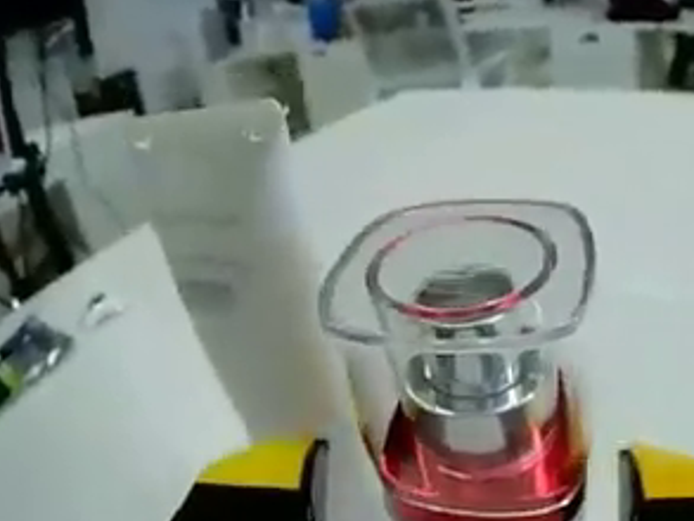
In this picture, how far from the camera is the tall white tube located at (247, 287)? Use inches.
4.9

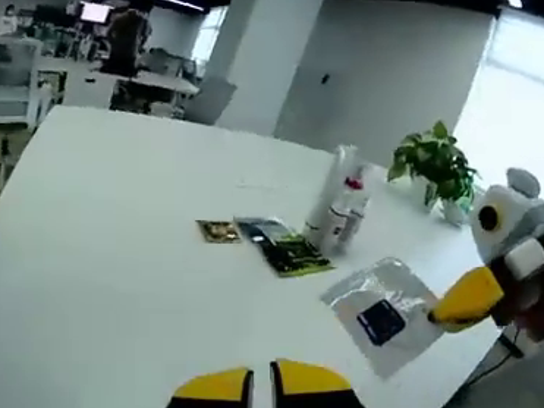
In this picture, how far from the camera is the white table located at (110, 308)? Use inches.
10.5

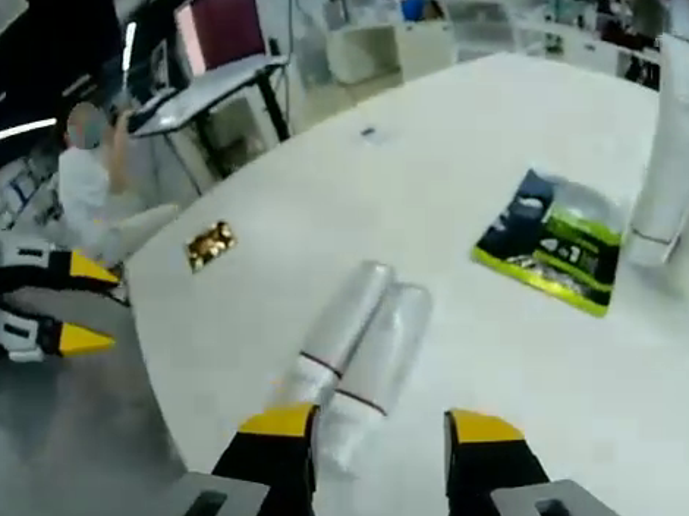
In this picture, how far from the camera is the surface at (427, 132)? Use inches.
15.9

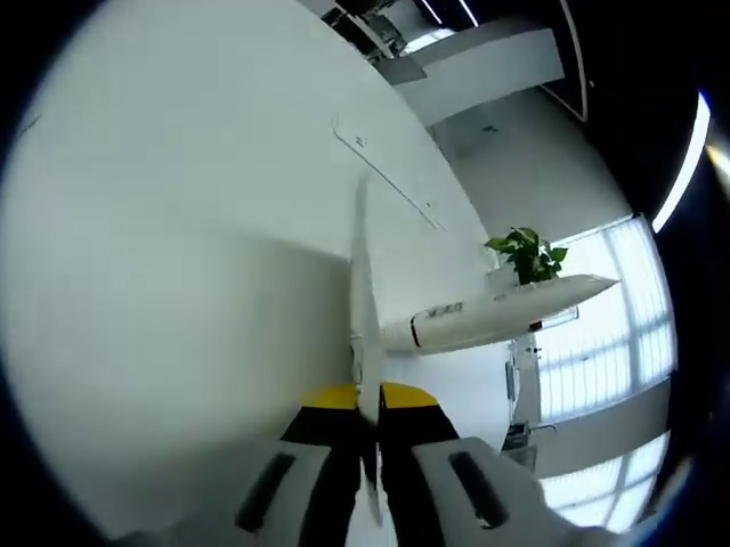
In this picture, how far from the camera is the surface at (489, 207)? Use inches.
92.9

